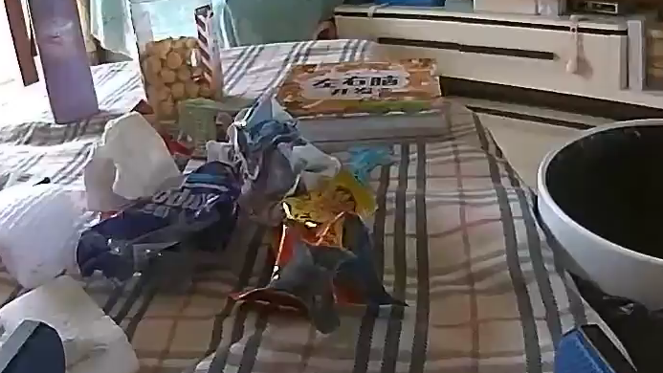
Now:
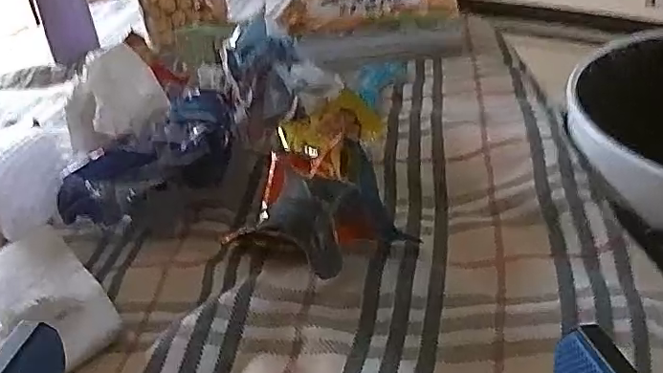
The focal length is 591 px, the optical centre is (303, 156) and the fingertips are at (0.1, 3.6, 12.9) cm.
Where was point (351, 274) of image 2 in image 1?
[344, 331]
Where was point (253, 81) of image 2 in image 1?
[259, 158]
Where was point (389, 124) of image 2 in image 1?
[379, 202]
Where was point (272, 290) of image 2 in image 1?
[275, 343]
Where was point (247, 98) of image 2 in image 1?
[254, 173]
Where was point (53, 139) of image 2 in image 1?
[70, 196]
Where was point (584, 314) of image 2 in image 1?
[545, 367]
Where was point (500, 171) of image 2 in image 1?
[476, 247]
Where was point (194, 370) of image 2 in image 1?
out of view
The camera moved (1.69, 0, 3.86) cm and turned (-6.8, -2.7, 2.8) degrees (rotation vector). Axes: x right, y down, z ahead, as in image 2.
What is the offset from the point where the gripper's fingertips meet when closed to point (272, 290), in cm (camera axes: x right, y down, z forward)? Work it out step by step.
Same point in image 1: (275, 343)
Lens distortion: small
With the camera's turn undone = (275, 343) rotated by (6.8, 2.7, -2.8) degrees = (311, 269)
Disparity in x = 311 - 272 = 39 px
Pixels from centre = 311 - 303 = 8 px
Depth = (focal length * move right - pixels from centre * move ahead) / disparity = (591 * 1.69 - 8 * 3.86) / 39 = (998.79 - 30.88) / 39 = 967.91 / 39 = 24.8 cm
Right of the camera = (x - centre x) * depth / focal length = (272 - 303) * 24.8 / 591 = -1.3 cm
Down from the camera = (y - centre y) * depth / focal length = (290 - 156) * 24.8 / 591 = 5.6 cm
From the fingertips = (right, down, depth) - fingertips = (-1.3, 5.6, 24.8) - (0.1, 3.6, 12.9) = (-1.4, 2.0, 11.9) cm
Between the fingers? no
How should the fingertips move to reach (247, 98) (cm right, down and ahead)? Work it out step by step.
Same point in image 1: (254, 173)
Lens distortion: small
With the camera's turn undone = (254, 173) rotated by (6.8, 2.7, -2.8) degrees = (281, 104)
Disparity in x = 281 - 247 = 34 px
Pixels from centre = 281 - 303 = -22 px
Depth = (focal length * move right - pixels from centre * move ahead) / disparity = (591 * 1.69 - (-22) * 3.86) / 34 = (998.79 - (-84.92)) / 34 = 1083.71 / 34 = 31.9 cm
Right of the camera = (x - centre x) * depth / focal length = (247 - 303) * 31.9 / 591 = -3.0 cm
Down from the camera = (y - centre y) * depth / focal length = (98 - 156) * 31.9 / 591 = -3.1 cm
From the fingertips = (right, down, depth) - fingertips = (-3.0, -3.1, 31.9) - (0.1, 3.6, 12.9) = (-3.1, -6.7, 19.0) cm
Between the fingers? no
